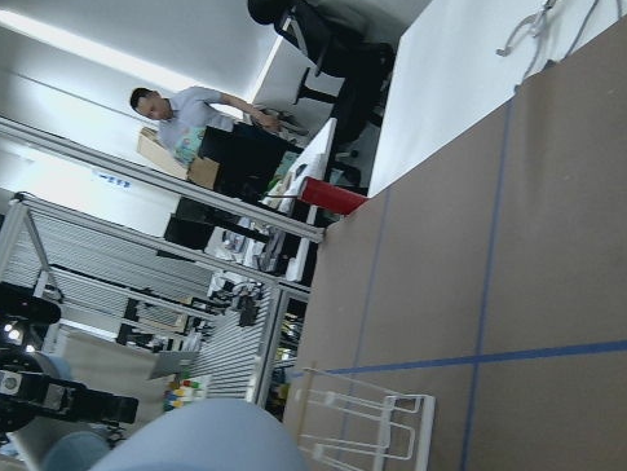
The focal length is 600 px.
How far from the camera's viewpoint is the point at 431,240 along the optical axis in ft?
3.445

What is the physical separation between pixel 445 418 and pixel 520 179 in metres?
0.338

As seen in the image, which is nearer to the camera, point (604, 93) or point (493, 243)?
point (604, 93)

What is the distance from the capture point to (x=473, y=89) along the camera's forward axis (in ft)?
4.637

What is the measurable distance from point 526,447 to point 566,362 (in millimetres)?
101

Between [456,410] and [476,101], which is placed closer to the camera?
[456,410]

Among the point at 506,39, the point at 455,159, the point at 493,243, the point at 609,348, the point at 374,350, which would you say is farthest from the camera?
the point at 506,39

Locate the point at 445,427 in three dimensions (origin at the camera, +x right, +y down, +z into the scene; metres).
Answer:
(0.176, 0.257, 0.798)

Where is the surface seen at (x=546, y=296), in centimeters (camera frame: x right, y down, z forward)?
(26.6, 7.1, 69.9)

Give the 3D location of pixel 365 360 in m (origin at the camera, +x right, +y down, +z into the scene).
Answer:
(0.102, 0.247, 1.178)

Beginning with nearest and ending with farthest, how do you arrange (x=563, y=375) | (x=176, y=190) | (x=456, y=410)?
1. (x=563, y=375)
2. (x=456, y=410)
3. (x=176, y=190)

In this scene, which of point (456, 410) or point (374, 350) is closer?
point (456, 410)

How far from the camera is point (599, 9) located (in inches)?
37.97

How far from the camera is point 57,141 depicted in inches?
54.37

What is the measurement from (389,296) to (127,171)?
2.329 ft

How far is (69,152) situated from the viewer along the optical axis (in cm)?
139.0

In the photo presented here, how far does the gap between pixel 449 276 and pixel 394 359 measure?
201mm

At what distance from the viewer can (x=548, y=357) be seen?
0.661 meters

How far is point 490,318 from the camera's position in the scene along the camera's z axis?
2.575 feet

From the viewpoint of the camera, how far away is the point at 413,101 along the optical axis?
1.844 metres

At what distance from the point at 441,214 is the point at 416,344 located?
0.231m

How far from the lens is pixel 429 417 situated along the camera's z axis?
2.703ft

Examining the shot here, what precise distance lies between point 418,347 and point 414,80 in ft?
3.791
